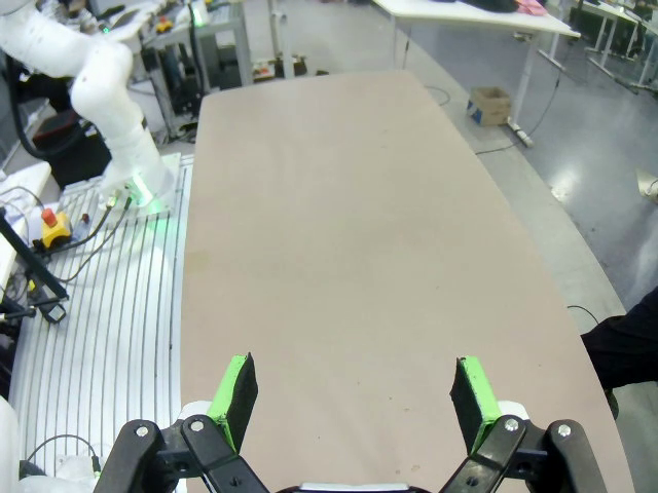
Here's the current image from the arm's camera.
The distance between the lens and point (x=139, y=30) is 1.88 metres.
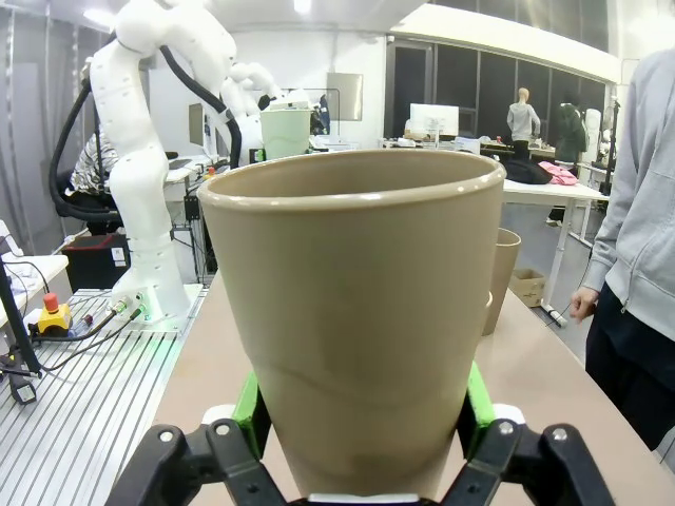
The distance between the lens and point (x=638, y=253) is 0.57 metres.
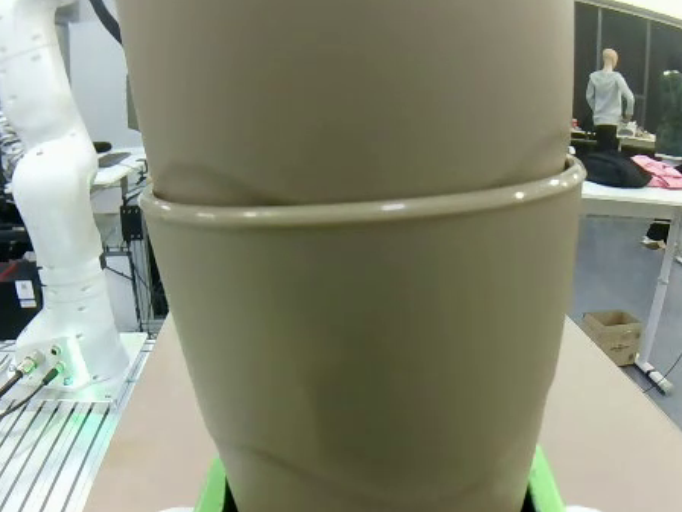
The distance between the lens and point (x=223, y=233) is 0.07 metres.
